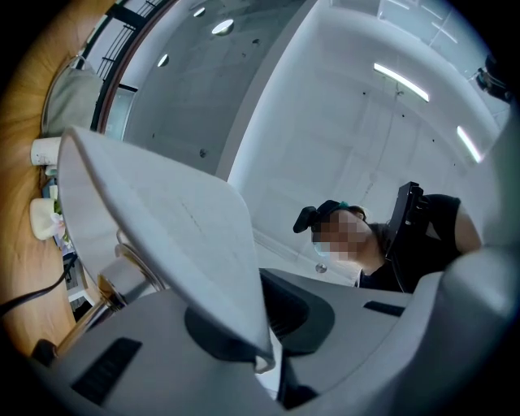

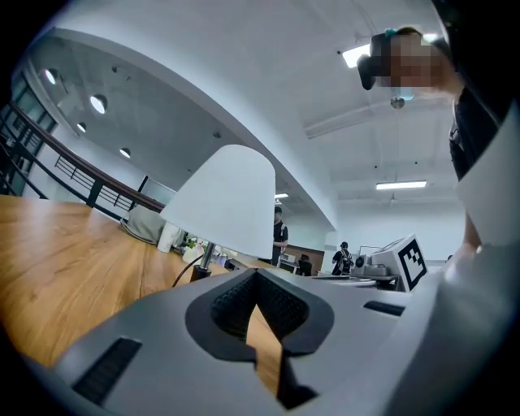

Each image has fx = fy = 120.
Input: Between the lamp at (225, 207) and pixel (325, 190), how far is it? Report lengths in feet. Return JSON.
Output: {"estimate_ft": 10.9}
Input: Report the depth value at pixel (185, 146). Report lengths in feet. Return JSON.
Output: {"estimate_ft": 8.9}
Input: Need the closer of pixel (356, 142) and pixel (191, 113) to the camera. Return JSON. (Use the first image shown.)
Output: {"estimate": "pixel (356, 142)"}
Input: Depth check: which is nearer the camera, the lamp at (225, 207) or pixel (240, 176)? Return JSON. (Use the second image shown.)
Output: {"estimate": "lamp at (225, 207)"}
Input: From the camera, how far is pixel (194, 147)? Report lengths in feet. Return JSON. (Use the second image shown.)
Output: {"estimate_ft": 8.8}
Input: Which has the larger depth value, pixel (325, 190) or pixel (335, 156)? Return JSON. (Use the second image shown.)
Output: {"estimate": "pixel (325, 190)"}
